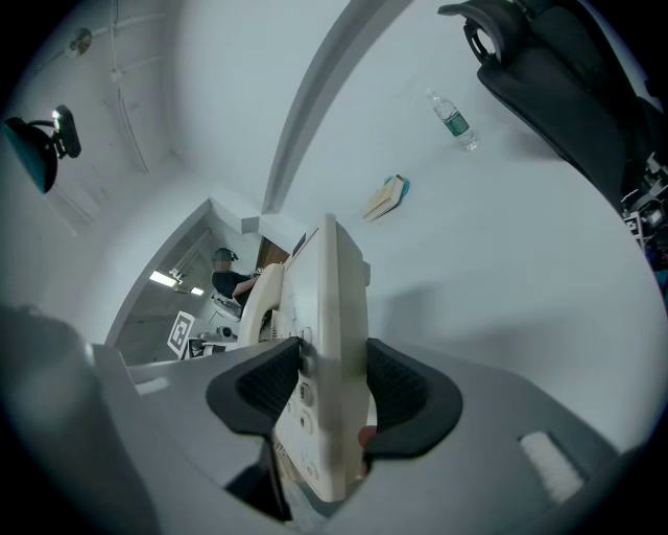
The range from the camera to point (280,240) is 193.1 centimeters.
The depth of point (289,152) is 107.1 centimeters.
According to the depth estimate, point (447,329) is 20.1 centimeters from the camera.
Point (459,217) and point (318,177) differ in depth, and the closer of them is point (459,217).
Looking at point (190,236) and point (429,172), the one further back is point (190,236).
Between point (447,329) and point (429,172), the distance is 60.6 centimeters.
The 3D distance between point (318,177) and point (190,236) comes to 355.8 centimeters.
